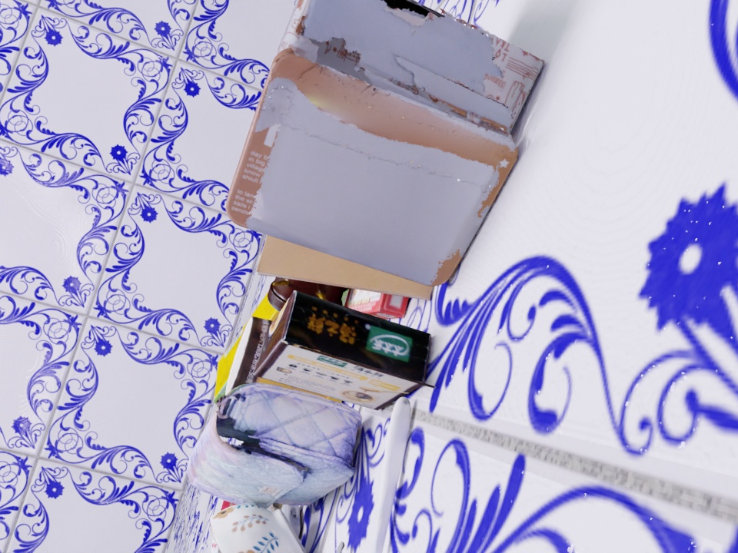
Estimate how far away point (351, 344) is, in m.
0.520
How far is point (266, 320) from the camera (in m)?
0.875
